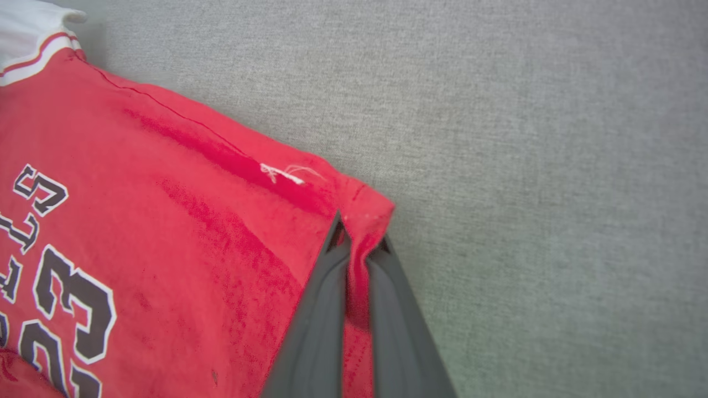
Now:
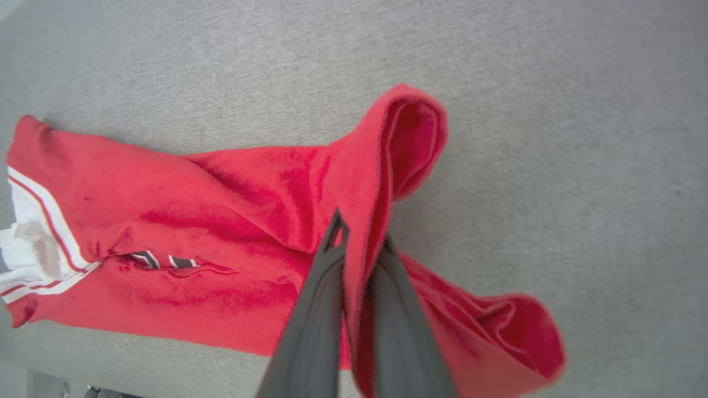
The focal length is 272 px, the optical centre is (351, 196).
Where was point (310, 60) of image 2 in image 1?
[486, 251]
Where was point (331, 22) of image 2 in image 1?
[528, 207]
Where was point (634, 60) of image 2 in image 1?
out of view
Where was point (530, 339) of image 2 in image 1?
out of view
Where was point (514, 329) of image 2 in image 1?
out of view
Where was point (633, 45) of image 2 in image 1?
out of view
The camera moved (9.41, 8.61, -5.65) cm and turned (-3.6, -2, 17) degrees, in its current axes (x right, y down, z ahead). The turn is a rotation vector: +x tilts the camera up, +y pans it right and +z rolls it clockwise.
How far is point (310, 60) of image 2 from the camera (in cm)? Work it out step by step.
Match in image 1: (486, 251)
Lens distortion: small
Without the rotation = (486, 251) rotated by (3.6, 2, -17) degrees = (505, 191)
Disparity in x = 505 − 310 = 195 px
Pixels from centre = 505 − 351 = 154 px
Depth = (focal length × move right − pixels from centre × move ahead) / disparity = (272 × 9.41 − 154 × (-5.65)) / 195 = (2559.52 − (-870.1)) / 195 = 3429.62 / 195 = 17.6 cm
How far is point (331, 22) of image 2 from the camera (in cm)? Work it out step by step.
Match in image 1: (528, 207)
Lens distortion: small
Without the rotation = (528, 207) rotated by (3.6, 2, -17) degrees = (536, 135)
Disparity in x = 536 − 331 = 205 px
Pixels from centre = 536 − 351 = 185 px
Depth = (focal length × move right − pixels from centre × move ahead) / disparity = (272 × 9.41 − 185 × (-5.65)) / 205 = (2559.52 − (-1045.25)) / 205 = 3604.77 / 205 = 17.6 cm
